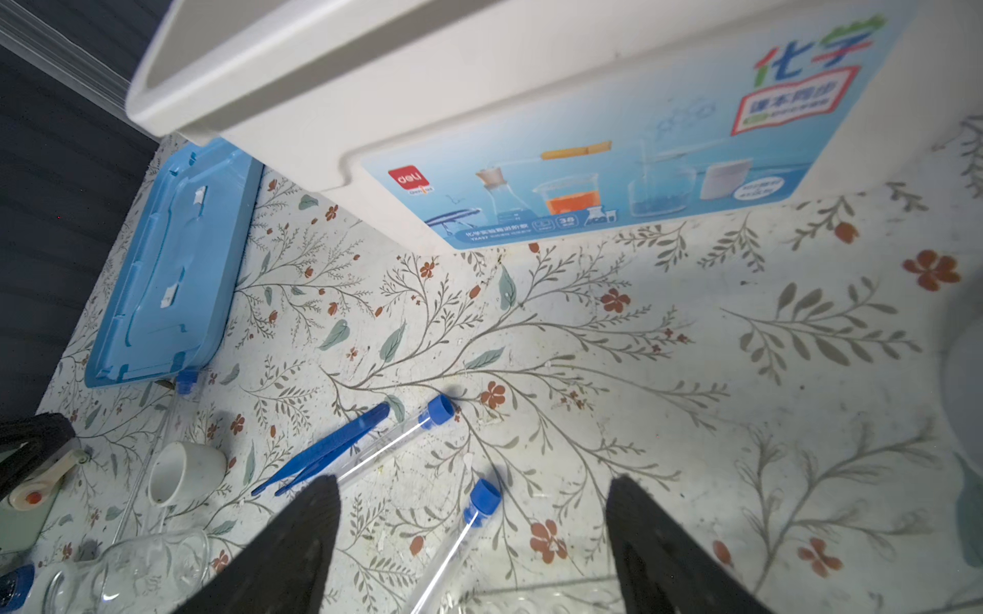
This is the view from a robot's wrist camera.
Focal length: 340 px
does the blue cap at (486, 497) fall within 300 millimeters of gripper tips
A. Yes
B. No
A. Yes

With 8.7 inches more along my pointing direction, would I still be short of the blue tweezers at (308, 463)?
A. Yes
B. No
B. No

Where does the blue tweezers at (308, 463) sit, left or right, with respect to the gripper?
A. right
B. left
B. left

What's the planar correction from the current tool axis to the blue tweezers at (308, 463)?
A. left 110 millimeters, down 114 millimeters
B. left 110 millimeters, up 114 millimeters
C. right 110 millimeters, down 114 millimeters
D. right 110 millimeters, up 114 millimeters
A. left 110 millimeters, down 114 millimeters

